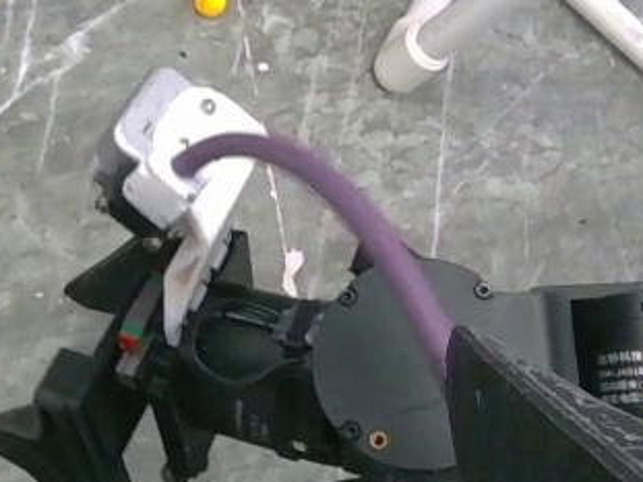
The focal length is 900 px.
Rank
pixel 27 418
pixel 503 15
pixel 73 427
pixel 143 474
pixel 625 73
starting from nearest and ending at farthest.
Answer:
pixel 73 427 → pixel 27 418 → pixel 143 474 → pixel 503 15 → pixel 625 73

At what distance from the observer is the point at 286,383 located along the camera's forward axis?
0.974ft

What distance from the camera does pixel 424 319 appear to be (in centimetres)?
22.1

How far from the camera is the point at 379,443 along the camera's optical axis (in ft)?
0.747

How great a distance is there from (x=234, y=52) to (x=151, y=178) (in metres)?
0.314

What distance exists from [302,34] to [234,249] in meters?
0.296

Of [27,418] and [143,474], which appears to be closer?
[27,418]

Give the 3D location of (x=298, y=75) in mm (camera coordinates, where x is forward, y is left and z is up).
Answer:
(573, 16, 106)

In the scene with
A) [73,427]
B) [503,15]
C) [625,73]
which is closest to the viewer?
[73,427]

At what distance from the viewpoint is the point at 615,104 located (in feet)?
2.405

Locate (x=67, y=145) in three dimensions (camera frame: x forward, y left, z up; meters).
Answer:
(0.475, 0.139, 0.052)

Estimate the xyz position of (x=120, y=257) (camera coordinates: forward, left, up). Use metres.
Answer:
(0.391, 0.090, -0.007)

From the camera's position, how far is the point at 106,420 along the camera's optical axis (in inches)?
11.42

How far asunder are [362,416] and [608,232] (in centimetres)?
49.8

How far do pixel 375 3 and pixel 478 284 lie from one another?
431mm

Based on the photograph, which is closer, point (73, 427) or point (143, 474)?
point (73, 427)

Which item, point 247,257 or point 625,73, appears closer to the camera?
point 247,257

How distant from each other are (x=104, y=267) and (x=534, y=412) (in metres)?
0.315

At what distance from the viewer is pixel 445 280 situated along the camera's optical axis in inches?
9.27

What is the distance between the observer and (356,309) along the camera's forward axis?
0.778 feet

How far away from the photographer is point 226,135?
260 mm

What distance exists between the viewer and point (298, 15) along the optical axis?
0.588 m

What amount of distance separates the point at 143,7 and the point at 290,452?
1.047 feet
